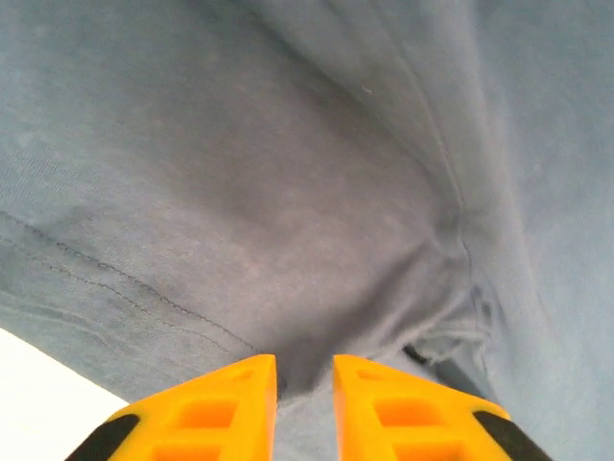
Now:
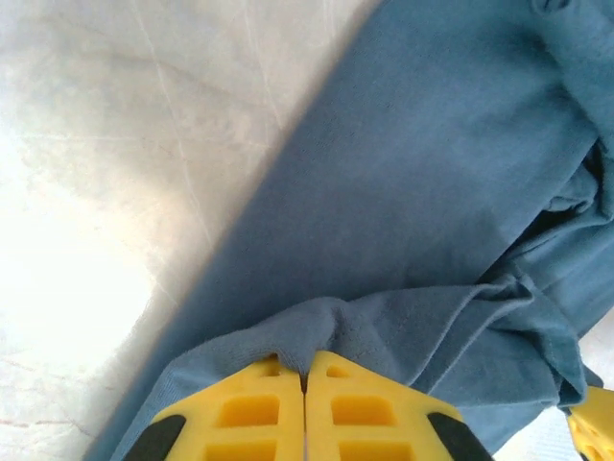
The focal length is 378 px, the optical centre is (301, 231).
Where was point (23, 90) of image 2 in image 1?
out of view
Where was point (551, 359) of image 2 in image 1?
out of view
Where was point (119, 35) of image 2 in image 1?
out of view
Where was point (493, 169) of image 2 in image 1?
out of view
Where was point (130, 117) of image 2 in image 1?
out of view
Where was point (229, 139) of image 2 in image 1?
out of view
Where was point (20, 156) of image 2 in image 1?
out of view
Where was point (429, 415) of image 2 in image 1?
on the gripper
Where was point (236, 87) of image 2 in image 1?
out of view
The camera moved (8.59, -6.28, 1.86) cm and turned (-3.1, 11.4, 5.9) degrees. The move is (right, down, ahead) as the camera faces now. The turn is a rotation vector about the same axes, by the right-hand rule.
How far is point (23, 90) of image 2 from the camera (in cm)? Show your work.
Same point in image 1: out of view, so can't triangulate
Depth ≈ 8.0 cm
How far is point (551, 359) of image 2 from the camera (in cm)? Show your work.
Same point in image 1: out of view, so can't triangulate
Depth ≈ 17.2 cm
